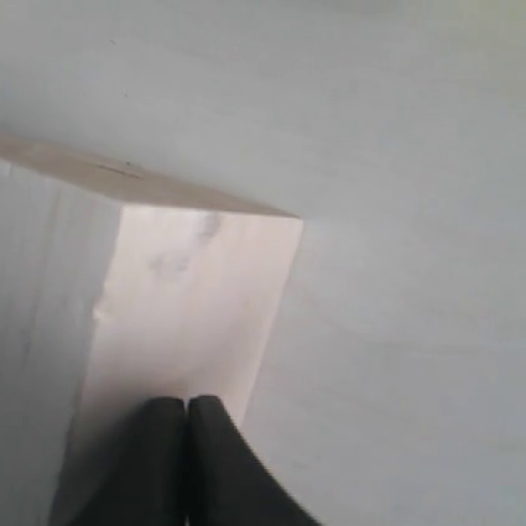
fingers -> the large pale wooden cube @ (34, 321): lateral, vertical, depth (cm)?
2.7cm left, 2.8cm up, 0.3cm back
